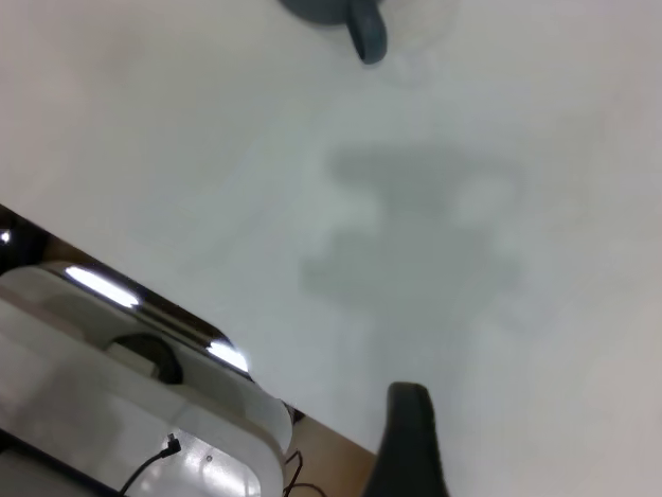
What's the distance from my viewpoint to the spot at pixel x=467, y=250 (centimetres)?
50.8 cm.
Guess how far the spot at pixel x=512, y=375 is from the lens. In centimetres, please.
51.9 cm.
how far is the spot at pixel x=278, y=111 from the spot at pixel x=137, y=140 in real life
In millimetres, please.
111 mm.
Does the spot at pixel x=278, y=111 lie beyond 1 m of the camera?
No.
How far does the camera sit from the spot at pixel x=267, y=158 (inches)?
19.7 in.
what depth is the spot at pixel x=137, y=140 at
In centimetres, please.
49.8 cm.
